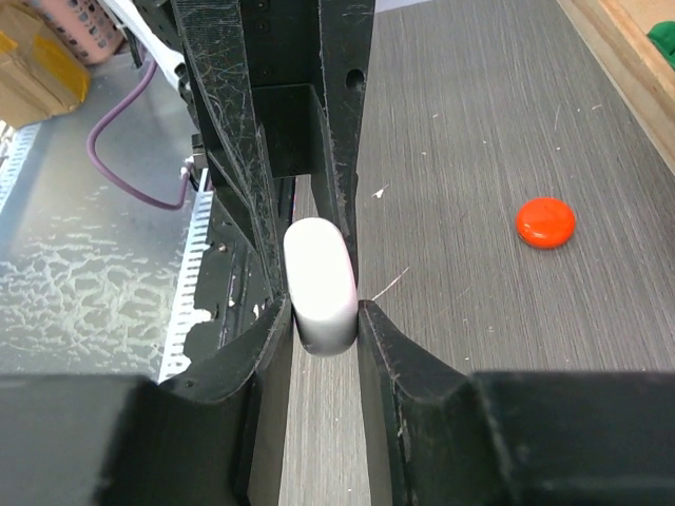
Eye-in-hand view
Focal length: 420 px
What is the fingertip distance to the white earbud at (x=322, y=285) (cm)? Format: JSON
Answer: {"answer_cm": 2.4}
